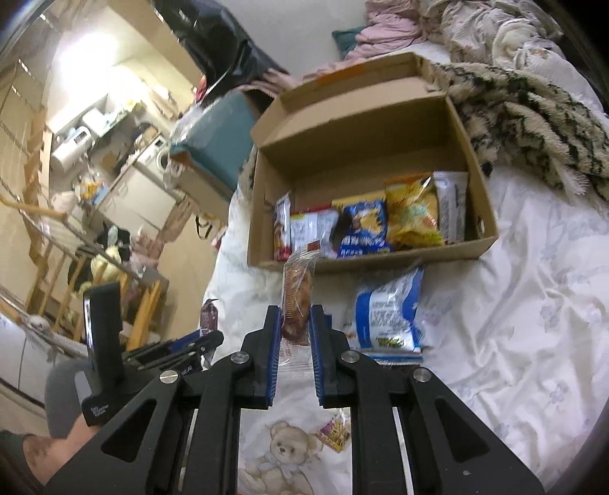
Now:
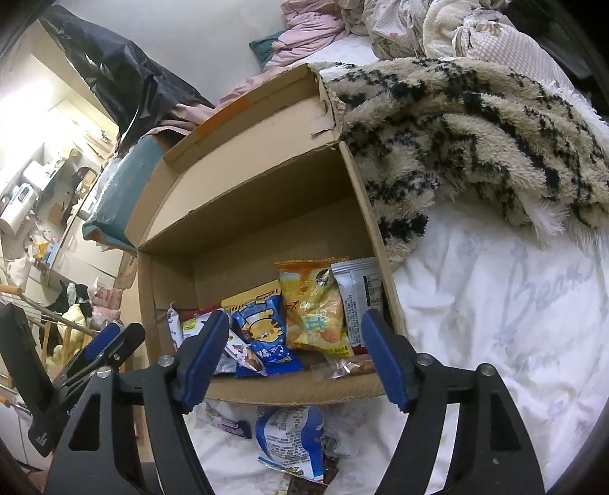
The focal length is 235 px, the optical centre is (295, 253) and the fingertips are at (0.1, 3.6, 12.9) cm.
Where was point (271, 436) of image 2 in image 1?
[378, 302]
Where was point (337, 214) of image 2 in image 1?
[429, 155]
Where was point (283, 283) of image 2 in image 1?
[389, 192]
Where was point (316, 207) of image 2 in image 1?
[415, 147]
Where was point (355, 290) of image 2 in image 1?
[449, 192]
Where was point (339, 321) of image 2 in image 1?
[436, 214]
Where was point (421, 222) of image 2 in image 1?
[488, 169]
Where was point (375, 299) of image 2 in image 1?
[461, 202]
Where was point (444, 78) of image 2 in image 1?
[506, 79]
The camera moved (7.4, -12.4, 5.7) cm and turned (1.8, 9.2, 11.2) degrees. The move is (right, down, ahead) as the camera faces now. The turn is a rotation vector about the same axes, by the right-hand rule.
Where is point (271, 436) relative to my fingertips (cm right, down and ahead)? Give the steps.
Match in image 1: (378, 302)
Lens distortion: too large to triangulate
Depth ≈ 16.3 cm
Right of the camera ≈ -2.1 cm
Down from the camera ≈ 16.4 cm
Offset = (right, down, depth) - fingertips = (-2.1, 16.4, 16.3) - (0.1, 3.6, 12.9) = (-2.2, 12.8, 3.4) cm
If I closed now, would that point be between the fingertips? no
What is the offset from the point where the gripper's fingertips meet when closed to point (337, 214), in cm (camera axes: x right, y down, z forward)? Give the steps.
Match in image 1: (429, 155)
Lens distortion: too large to triangulate
Depth ≈ 25.9 cm
Right of the camera = (x - centre x) · depth / focal length = (337 - 295) · 25.9 / 235 = 4.6 cm
Down from the camera = (y - centre y) · depth / focal length = (214 - 253) · 25.9 / 235 = -4.3 cm
Offset = (right, down, depth) - fingertips = (4.6, -4.3, 25.9) - (0.1, 3.6, 12.9) = (4.5, -7.9, 13.0) cm
If I closed now, would that point be between the fingertips? no
